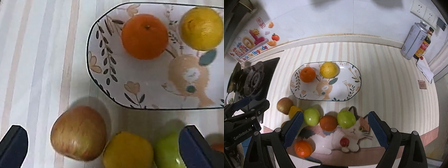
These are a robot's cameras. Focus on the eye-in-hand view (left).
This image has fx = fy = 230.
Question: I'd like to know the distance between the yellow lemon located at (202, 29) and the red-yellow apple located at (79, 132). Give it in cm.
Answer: Looks like 19.5 cm.

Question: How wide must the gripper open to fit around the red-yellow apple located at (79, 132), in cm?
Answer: Roughly 6.2 cm.

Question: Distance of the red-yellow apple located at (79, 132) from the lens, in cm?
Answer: I'd estimate 23.4 cm.

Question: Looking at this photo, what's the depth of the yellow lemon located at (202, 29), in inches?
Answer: Its depth is about 10.5 in.

